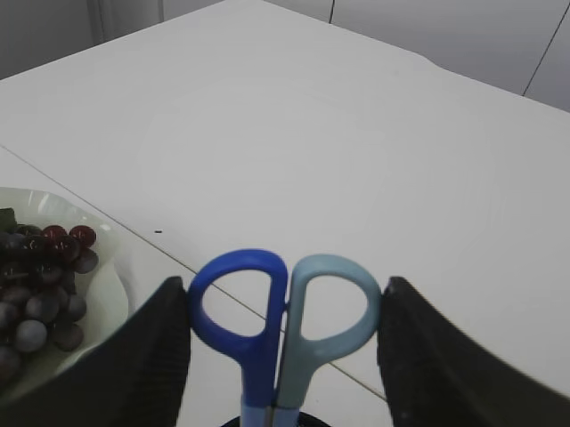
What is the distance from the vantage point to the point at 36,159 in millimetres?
479

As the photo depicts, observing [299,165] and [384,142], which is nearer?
[299,165]

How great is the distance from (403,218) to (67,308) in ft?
1.064

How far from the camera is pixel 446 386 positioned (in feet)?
0.234

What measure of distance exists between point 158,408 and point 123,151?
46.1 cm

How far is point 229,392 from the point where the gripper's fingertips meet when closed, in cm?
22.4

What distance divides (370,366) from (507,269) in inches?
7.19

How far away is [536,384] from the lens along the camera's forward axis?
0.070 metres

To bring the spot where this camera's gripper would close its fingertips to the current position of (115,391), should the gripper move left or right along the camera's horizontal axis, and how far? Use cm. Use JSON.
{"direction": "left", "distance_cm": 2.5}

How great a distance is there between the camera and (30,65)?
4.066 feet

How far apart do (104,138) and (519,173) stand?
50.8 cm

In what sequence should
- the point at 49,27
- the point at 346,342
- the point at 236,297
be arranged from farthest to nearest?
the point at 49,27
the point at 236,297
the point at 346,342

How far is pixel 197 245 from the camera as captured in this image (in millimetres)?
410

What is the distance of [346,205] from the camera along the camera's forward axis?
1.552 ft

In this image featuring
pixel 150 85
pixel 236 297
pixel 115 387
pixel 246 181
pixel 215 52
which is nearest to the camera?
pixel 115 387

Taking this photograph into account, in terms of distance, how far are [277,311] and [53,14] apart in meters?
1.403

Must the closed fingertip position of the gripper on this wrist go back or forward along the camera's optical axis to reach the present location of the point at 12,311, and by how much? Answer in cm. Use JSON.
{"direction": "forward", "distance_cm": 14.0}

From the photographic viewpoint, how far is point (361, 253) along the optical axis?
0.422 m

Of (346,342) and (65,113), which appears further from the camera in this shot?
(65,113)

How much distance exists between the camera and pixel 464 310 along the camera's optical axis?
0.384 m

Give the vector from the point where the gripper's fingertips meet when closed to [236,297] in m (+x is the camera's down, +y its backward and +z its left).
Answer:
(0.060, -0.251, 0.042)

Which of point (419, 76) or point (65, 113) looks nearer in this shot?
point (65, 113)

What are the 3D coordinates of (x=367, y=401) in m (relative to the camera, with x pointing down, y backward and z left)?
(0.148, -0.318, -0.058)

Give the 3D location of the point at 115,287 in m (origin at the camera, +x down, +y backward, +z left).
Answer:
(0.063, -0.304, 0.119)

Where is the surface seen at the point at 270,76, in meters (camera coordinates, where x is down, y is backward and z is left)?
(-0.189, -0.684, 0.026)

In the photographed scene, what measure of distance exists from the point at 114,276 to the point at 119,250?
0.096 m

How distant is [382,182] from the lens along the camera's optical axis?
1.669ft
